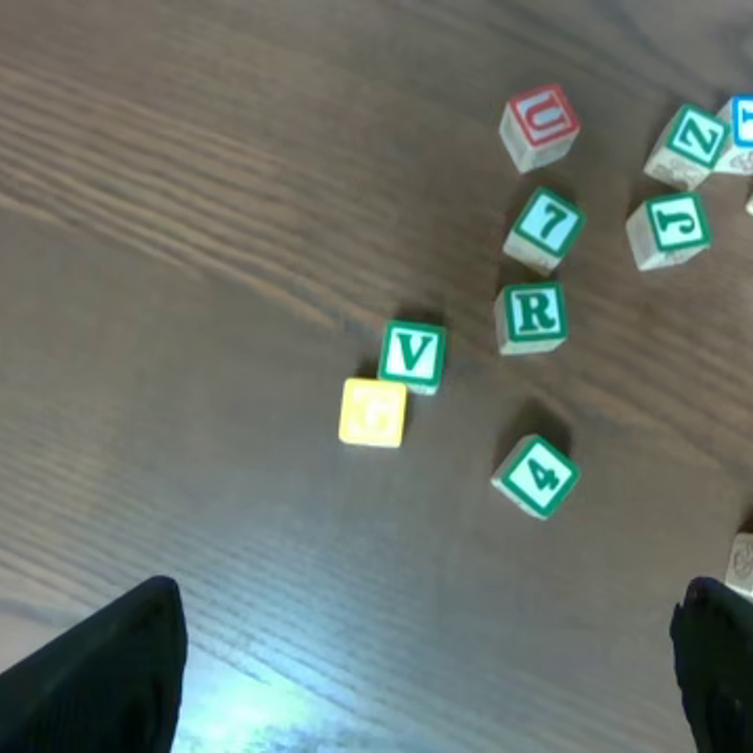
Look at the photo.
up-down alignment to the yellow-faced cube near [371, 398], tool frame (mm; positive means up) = -83
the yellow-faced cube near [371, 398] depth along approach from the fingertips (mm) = 222
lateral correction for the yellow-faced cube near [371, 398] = left
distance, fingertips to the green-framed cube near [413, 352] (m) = 0.245
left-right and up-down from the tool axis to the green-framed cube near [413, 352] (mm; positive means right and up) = (-6, -65)
